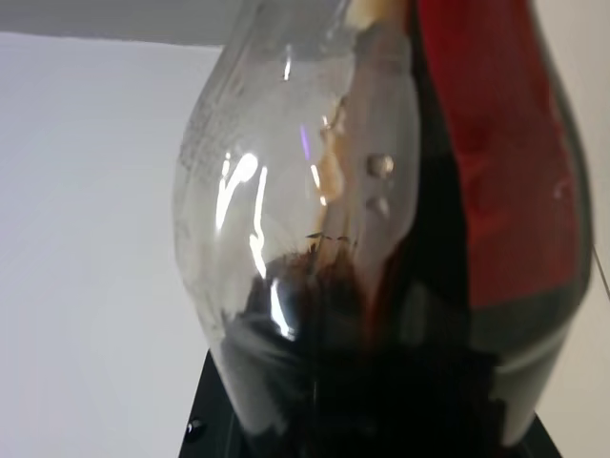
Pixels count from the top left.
1. I need to know if the point at 538,432 is closer than 0.1 meters to the camera.
Yes
2. I need to know which is nearer the camera, the point at 374,343 or the point at 378,421. Reply in plain English.
Of the point at 374,343 and the point at 378,421, the camera is closer to the point at 378,421.
3. What distance is there between the point at 378,421 and the point at 538,432? Reply in plain English.
From the point at 378,421 to the point at 538,432 it is 0.040 meters.
4. dist the point at 255,393 to the point at 374,343? Reply in plain English.
The 3D distance between the point at 255,393 and the point at 374,343 comes to 0.031 meters.
5. Along the viewing direction, how far away is the point at 512,442? Reply in plain English.
The point at 512,442 sits 0.081 meters from the camera.
6. Say the depth of the point at 275,382. Reply in plain English.
The estimated depth of the point at 275,382 from the camera is 0.078 meters.
7. Checking: how far is the point at 255,393 from my camera right now? Reply in plain English.
From the viewpoint of this photo, the point at 255,393 is 0.077 meters away.
8. What distance separates the point at 323,410 from the camera? Reply in plain English.
Seen from the camera, the point at 323,410 lies at a depth of 0.065 meters.
